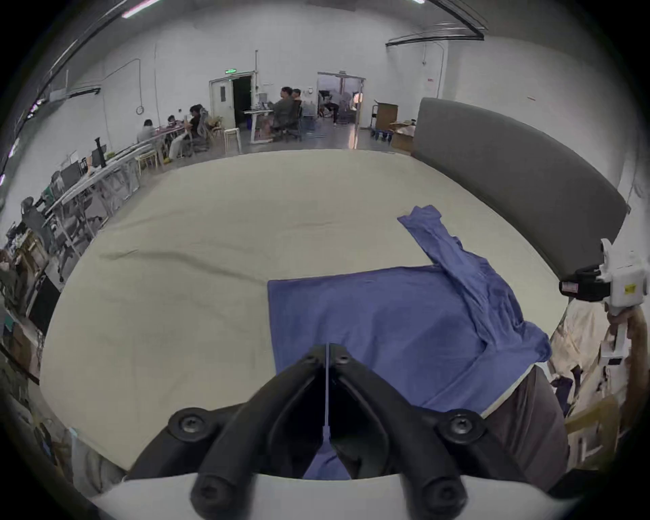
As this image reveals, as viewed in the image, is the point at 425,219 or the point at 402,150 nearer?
the point at 425,219

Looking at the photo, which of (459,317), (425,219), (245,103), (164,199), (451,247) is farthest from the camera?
(245,103)

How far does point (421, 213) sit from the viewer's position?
538mm

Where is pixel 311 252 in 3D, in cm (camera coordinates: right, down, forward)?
(-3.0, -1.9, 42.9)

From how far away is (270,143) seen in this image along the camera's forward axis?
356.8 cm

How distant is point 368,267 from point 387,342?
0.549 ft

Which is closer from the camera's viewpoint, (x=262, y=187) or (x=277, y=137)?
(x=262, y=187)

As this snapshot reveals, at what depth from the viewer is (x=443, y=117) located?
868mm

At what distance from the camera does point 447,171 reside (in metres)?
0.998

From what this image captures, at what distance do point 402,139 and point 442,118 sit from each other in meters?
3.715

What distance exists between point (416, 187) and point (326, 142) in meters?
3.762

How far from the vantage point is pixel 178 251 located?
15.88 inches

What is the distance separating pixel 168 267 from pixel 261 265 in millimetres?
246

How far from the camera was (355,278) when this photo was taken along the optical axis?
37.6 centimetres

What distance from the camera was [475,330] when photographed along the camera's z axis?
0.949 ft

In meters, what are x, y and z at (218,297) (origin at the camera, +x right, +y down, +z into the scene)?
(-0.202, 0.070, 0.325)

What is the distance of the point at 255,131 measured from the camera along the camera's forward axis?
10.895ft

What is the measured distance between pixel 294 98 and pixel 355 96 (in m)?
3.716

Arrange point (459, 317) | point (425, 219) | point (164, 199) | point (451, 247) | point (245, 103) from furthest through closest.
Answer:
point (245, 103), point (164, 199), point (425, 219), point (451, 247), point (459, 317)

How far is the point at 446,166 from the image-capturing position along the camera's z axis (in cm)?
98.9

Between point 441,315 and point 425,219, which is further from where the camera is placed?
point 425,219

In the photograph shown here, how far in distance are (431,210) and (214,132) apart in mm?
5787

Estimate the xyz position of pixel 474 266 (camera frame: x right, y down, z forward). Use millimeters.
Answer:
(384, 16, 402)
